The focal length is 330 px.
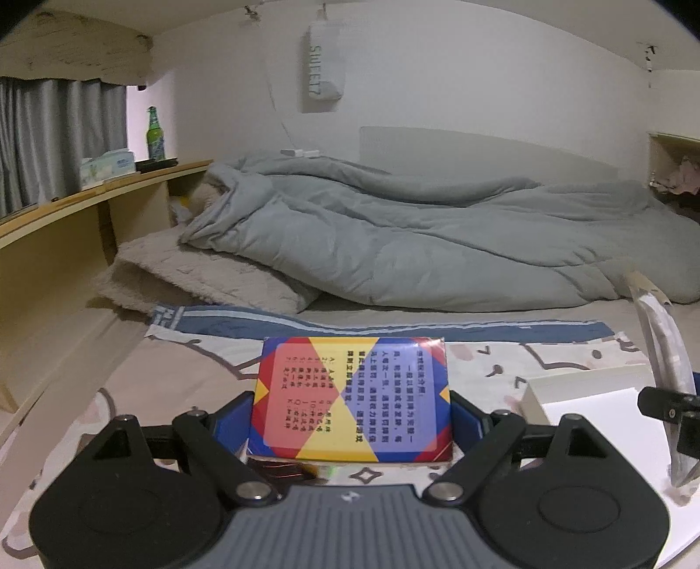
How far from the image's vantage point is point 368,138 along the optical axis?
1.027 metres

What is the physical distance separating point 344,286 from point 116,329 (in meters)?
0.512

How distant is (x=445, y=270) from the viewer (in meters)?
0.682

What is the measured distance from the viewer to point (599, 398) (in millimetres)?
403

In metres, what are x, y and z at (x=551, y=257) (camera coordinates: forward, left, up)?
(0.682, -0.494, 0.152)

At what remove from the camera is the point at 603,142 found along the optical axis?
0.935 meters

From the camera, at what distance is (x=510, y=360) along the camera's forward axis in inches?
19.35

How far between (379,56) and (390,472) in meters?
1.219

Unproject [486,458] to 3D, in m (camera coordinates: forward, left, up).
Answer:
(0.072, -0.034, -0.035)

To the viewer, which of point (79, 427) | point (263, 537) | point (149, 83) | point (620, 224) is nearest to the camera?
point (263, 537)

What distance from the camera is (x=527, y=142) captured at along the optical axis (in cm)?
98.5

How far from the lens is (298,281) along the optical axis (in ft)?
2.287

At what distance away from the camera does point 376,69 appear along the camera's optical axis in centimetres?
90.0

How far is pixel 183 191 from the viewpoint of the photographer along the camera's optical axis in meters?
1.062

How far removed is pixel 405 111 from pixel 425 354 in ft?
3.741

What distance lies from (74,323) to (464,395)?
2.688ft

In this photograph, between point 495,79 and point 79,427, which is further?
point 495,79

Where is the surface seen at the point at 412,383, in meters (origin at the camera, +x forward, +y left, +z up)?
(0.129, -0.025, -0.026)

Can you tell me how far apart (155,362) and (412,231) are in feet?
2.039

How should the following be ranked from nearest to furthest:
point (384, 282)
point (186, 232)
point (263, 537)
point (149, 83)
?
point (263, 537) < point (186, 232) < point (384, 282) < point (149, 83)

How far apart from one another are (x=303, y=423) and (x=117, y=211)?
107.5 cm

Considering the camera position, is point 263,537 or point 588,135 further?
point 588,135

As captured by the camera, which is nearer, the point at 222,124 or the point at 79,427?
the point at 79,427
